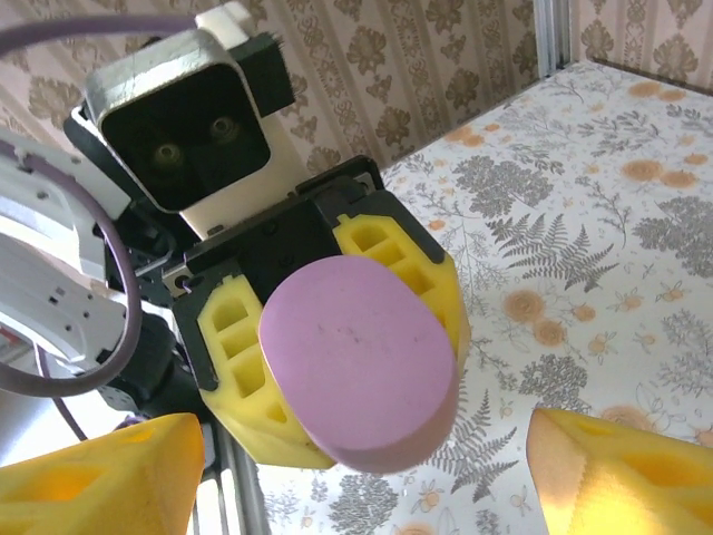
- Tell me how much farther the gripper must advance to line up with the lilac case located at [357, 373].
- 1.4 cm
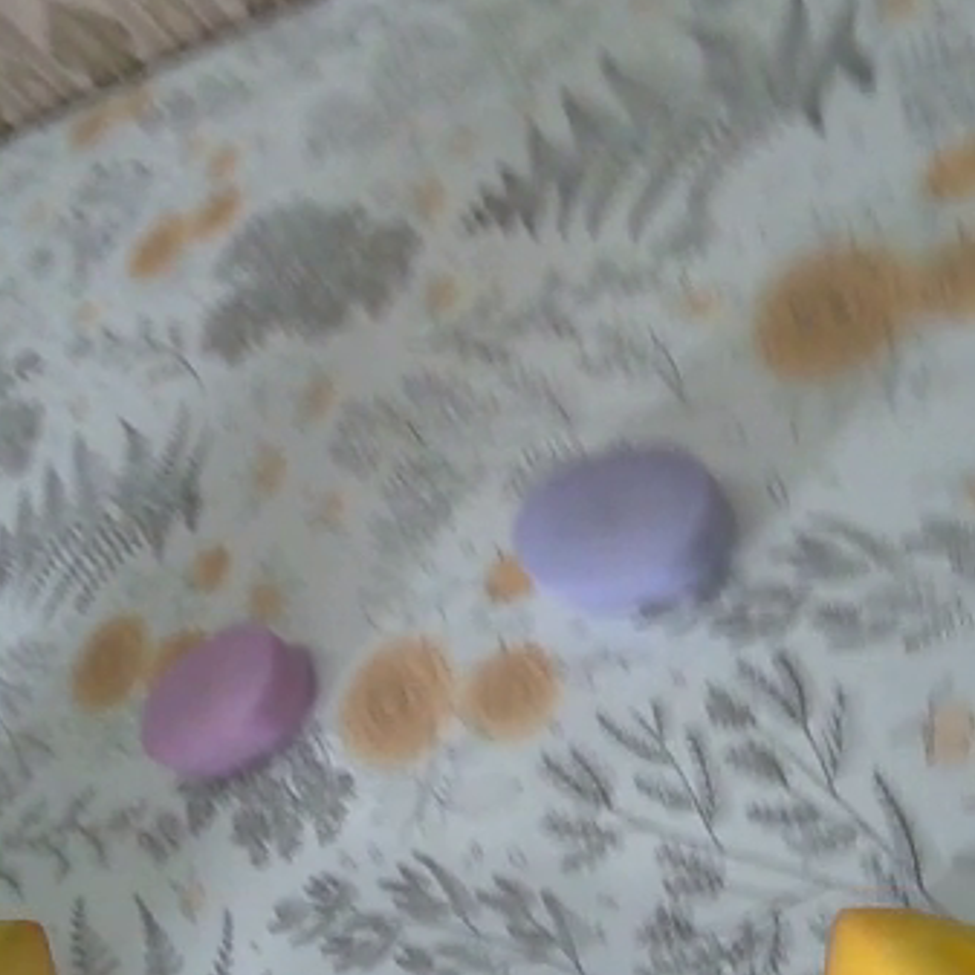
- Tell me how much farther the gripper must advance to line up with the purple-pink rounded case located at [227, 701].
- 23.5 cm
